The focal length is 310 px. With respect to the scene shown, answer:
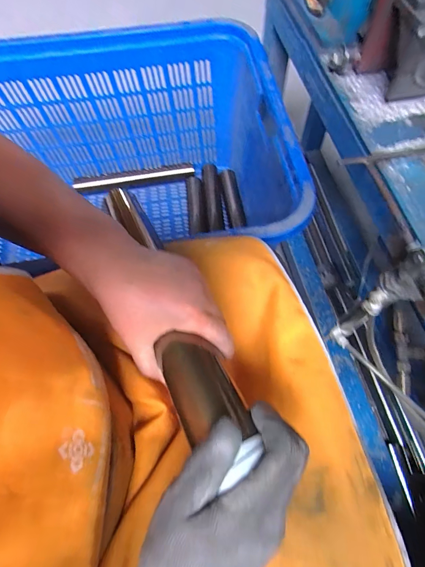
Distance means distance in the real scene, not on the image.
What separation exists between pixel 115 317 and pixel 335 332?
36.3 cm

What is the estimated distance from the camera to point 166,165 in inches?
39.15

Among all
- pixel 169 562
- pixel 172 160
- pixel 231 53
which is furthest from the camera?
pixel 172 160

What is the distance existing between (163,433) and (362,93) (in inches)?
19.97

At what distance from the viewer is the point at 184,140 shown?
94.4 centimetres

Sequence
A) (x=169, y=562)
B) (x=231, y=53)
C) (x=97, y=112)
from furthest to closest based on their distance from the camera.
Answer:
(x=97, y=112)
(x=231, y=53)
(x=169, y=562)

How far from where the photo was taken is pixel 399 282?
327mm

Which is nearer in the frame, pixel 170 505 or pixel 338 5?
pixel 170 505

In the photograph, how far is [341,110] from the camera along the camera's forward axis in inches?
17.25

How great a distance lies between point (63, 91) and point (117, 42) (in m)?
0.179

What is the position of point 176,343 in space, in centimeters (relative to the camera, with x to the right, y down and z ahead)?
(-3.0, 5.2, 26.8)

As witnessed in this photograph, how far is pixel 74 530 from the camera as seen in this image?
19.7 cm

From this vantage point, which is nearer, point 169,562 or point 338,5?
point 169,562

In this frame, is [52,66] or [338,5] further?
[52,66]

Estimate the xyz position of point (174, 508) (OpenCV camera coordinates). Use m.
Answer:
(-0.021, 0.128, 0.179)

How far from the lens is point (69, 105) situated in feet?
2.668

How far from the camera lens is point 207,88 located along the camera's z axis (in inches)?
32.30

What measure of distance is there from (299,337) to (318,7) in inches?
20.05

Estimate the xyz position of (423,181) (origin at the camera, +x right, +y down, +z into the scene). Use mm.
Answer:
(258, -124, 355)

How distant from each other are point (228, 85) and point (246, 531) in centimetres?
91.3

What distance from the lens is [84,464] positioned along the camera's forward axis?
0.215 metres

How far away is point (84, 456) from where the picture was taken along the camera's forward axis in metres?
0.218

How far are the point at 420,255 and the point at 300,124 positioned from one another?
854mm
